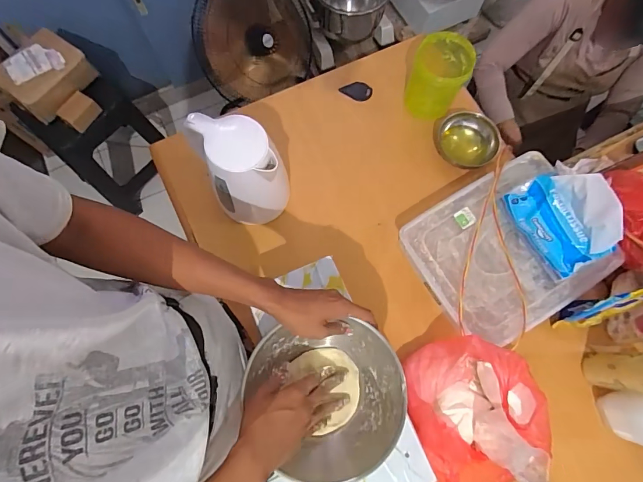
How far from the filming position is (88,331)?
0.273 meters

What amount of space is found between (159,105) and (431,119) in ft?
4.398

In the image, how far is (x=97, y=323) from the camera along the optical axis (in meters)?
0.283

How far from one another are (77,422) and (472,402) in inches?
24.96

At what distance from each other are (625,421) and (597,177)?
17.10 inches

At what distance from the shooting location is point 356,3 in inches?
59.58

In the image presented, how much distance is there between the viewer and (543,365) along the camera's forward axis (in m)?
0.797

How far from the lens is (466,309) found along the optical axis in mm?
701

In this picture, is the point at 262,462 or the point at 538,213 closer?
the point at 262,462

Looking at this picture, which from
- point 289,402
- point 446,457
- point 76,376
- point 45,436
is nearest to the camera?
point 45,436

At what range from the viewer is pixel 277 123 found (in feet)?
2.927

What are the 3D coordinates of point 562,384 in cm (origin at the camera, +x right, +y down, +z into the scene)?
(49.1, 29.3, 77.0)

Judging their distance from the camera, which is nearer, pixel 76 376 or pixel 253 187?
pixel 76 376

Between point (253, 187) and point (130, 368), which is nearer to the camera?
point (130, 368)

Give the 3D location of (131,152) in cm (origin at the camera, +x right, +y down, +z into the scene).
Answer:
(-84.4, -39.5, 168.2)

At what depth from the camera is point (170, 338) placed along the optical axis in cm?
40.3

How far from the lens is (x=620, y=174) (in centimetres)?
72.8

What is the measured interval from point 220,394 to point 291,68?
129.5 cm

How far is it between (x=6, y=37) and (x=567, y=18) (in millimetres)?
1740

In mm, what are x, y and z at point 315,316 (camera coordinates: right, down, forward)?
(-7, 100, 498)

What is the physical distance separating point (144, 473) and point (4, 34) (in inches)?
61.25

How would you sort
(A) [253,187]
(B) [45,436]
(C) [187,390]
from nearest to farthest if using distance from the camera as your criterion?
(B) [45,436]
(C) [187,390]
(A) [253,187]

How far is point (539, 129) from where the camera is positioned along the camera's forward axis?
1483 millimetres
